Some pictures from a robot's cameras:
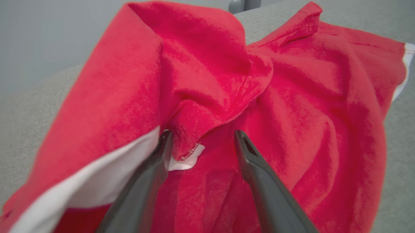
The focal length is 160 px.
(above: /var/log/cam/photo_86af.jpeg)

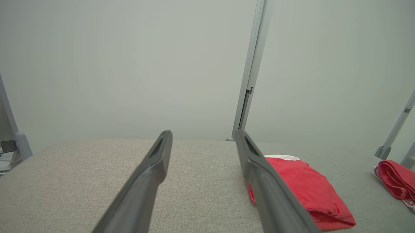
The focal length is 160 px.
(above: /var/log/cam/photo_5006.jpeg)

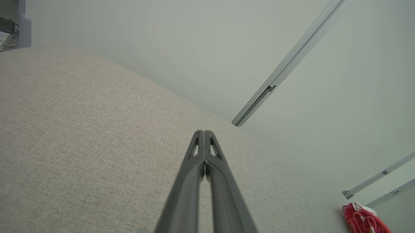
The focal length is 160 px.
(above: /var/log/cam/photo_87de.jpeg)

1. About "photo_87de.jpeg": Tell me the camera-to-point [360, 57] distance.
61.9cm
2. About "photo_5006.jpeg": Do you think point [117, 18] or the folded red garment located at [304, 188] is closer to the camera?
the folded red garment located at [304, 188]
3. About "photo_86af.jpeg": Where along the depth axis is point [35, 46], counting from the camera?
35.5cm
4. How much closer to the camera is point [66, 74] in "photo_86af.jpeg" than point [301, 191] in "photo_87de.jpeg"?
18.7cm
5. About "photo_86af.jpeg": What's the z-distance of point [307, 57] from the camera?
14.9cm
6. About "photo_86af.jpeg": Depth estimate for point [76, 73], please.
19.5cm
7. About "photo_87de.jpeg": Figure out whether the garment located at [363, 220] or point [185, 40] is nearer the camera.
the garment located at [363, 220]
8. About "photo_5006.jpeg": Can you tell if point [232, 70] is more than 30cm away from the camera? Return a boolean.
true
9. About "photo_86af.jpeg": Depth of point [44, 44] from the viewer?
36.1cm
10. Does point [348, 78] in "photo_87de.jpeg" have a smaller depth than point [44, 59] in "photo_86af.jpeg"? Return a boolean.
false
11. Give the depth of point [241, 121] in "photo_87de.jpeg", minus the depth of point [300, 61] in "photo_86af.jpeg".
67.8cm
